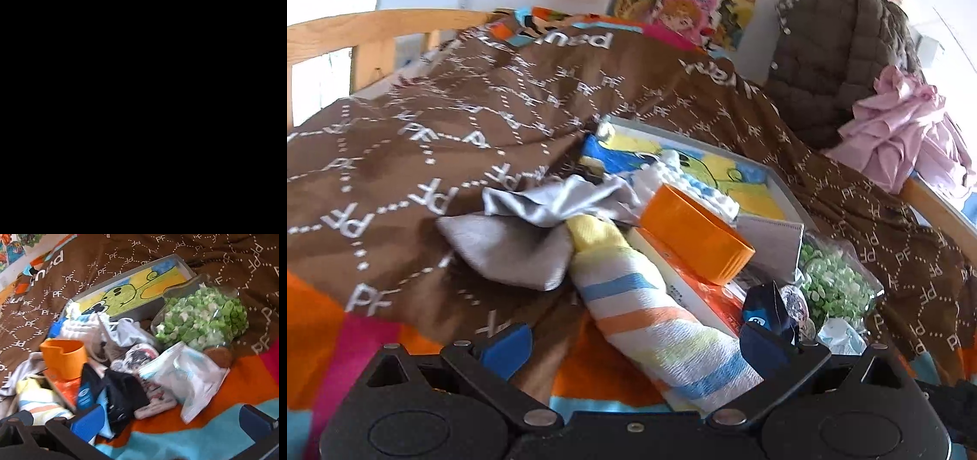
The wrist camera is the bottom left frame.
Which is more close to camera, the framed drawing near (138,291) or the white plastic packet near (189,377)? The white plastic packet
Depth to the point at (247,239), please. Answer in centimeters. 38.2 cm
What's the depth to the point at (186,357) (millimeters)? 228 mm
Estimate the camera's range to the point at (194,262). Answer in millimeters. 501 mm
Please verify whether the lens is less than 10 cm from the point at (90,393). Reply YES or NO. NO
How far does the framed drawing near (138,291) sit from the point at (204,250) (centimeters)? 22.1 cm
